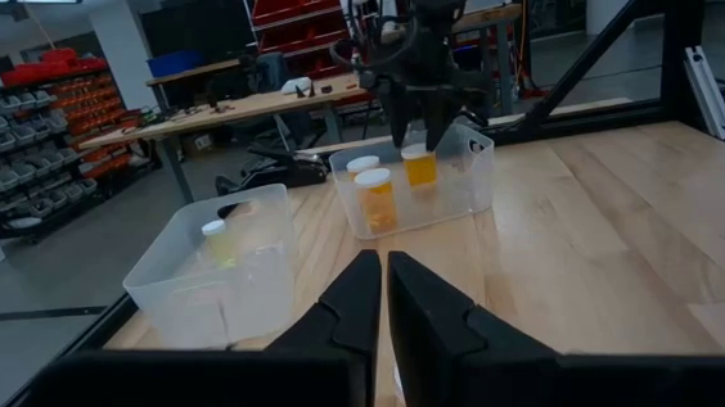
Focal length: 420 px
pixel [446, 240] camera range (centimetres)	49
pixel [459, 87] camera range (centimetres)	48
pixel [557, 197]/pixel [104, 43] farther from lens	pixel [104, 43]
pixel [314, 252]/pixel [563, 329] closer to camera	pixel [563, 329]
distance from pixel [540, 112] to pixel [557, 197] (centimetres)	24
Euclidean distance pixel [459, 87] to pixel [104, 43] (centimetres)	577
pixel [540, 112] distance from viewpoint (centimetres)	71
